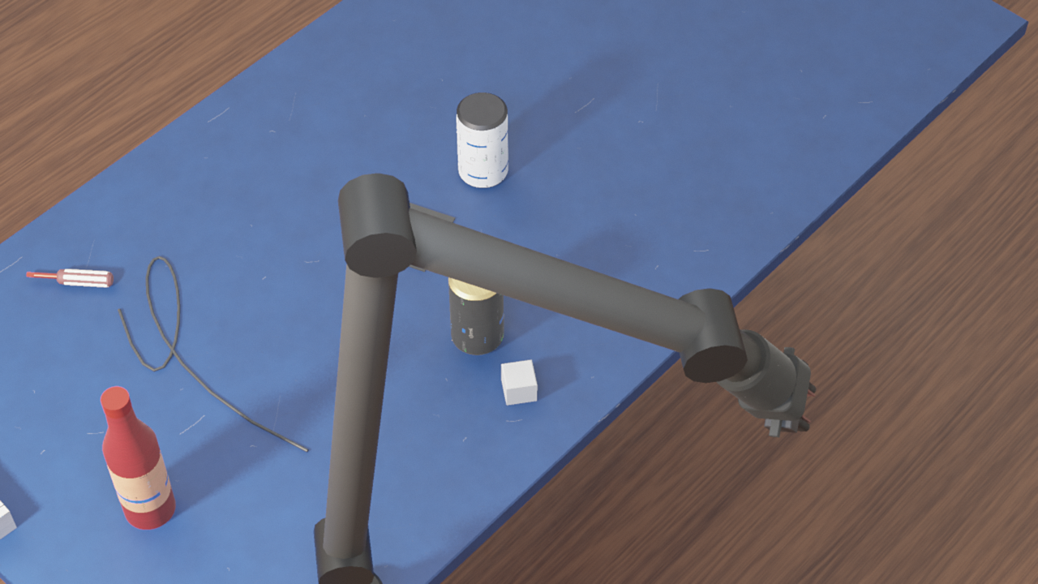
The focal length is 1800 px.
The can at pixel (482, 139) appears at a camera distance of 2.32m.
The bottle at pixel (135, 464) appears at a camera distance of 1.98m.
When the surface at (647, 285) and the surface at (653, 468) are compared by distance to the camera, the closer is the surface at (647, 285).
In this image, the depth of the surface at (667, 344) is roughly 1.61m.
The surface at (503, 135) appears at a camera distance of 2.33m.
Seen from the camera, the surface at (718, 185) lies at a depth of 2.40m.
